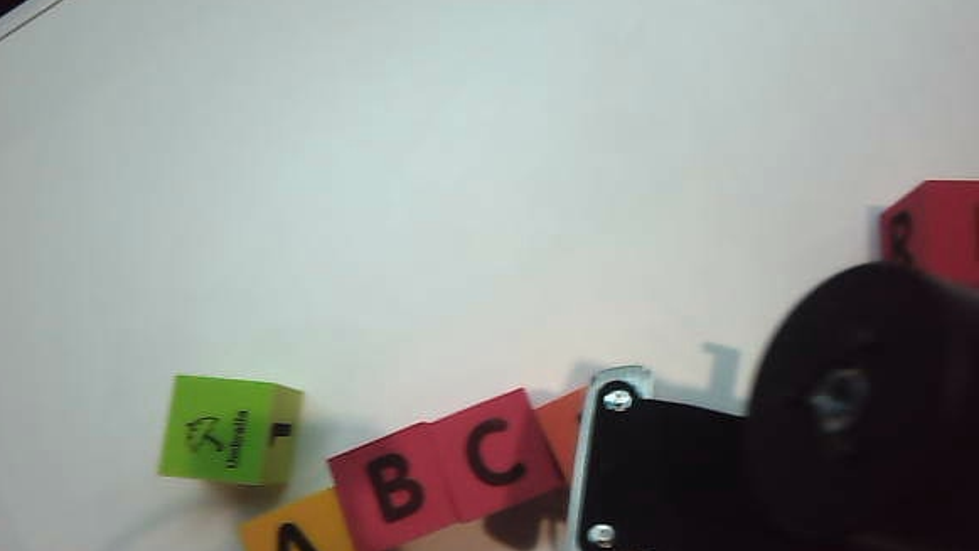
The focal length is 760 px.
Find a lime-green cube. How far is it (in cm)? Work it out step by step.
Location: (231, 428)
Opposite edges: (168, 423), (296, 438)
Size in the image = √((296 − 168)² + (438 − 423)²) = 129 px
True size ≈ 6.6 cm
Distance from the camera = focal length × true size / size in the image = 760 × 6.6 / 129 = 38.9 cm
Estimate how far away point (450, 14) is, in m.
0.464
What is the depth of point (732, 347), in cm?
40.8
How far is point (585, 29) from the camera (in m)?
0.452
